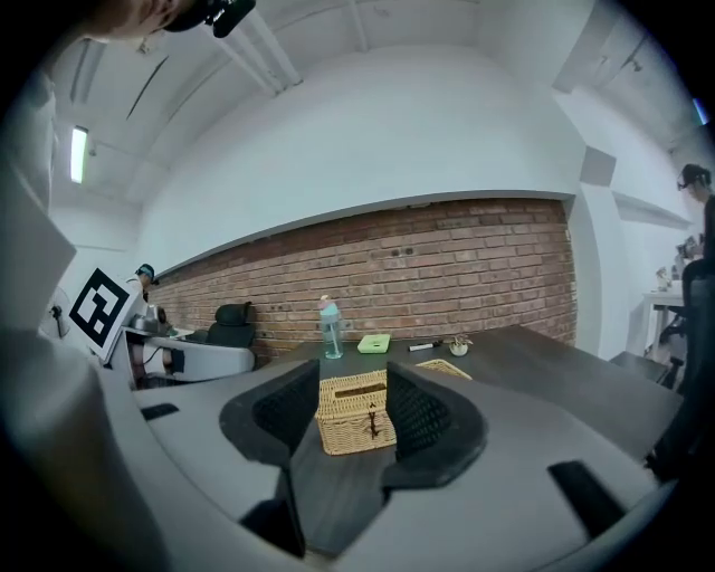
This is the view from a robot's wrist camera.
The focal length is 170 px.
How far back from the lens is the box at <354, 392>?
roughly 29.4 cm

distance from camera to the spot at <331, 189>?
roughly 78.2 cm

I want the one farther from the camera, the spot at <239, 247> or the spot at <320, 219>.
the spot at <239, 247>

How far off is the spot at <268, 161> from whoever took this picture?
roughly 88.7 cm

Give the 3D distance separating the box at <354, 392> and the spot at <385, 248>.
roughly 69.9 cm

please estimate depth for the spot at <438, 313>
roughly 78.8 cm

